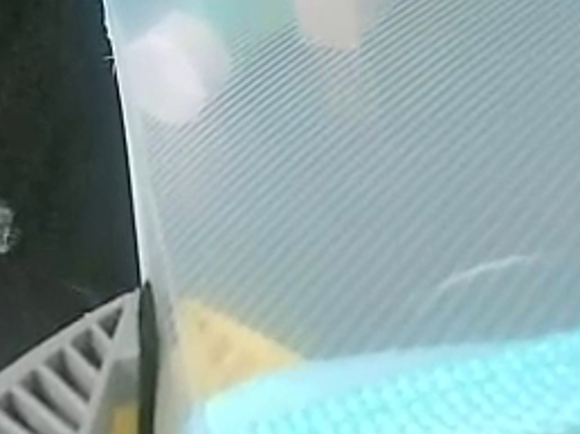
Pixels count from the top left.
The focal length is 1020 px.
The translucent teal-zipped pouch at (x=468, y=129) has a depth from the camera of 172 millimeters.
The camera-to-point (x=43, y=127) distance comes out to 281 millimeters.
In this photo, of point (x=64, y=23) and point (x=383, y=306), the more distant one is point (x=64, y=23).
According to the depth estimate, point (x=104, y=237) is 283 millimeters from the camera.
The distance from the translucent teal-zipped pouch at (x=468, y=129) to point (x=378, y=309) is 48 millimeters.
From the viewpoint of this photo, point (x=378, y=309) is 137 millimeters away.
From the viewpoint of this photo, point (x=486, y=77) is 184 millimeters away.
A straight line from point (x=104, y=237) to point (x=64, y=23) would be 60 millimeters long.
